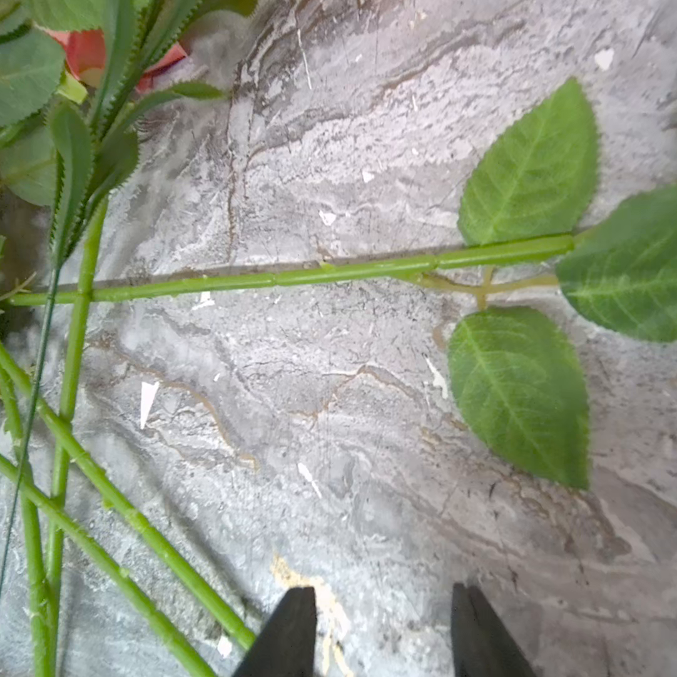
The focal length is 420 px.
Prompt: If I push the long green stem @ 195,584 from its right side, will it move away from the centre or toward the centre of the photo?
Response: away from the centre

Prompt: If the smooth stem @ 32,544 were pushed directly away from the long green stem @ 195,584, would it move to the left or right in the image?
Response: left

